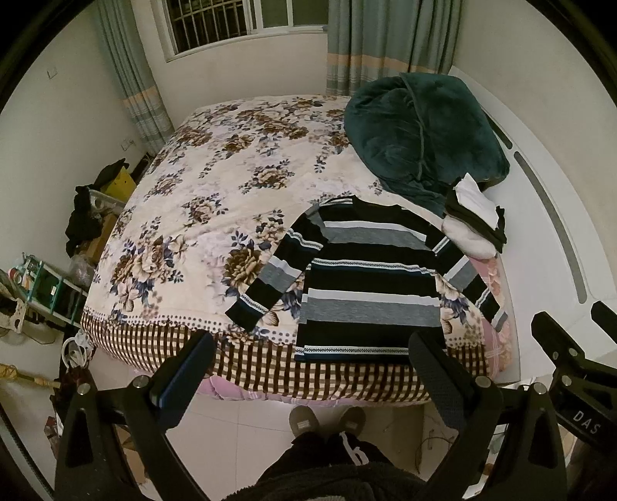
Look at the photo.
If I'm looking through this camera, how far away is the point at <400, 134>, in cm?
98.6 centimetres.
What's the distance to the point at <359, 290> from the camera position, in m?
0.781 metres.
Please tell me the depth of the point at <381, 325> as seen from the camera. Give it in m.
0.720 metres.
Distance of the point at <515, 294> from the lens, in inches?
29.2 inches.
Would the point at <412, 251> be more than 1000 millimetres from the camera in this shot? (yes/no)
No.
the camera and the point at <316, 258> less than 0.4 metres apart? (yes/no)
No.
